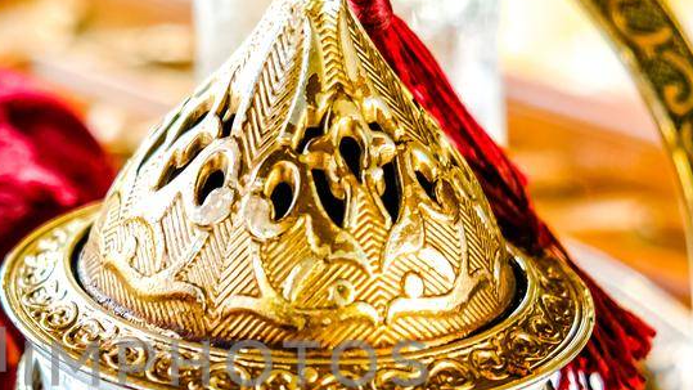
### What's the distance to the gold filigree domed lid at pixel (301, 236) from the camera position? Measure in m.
0.384 metres

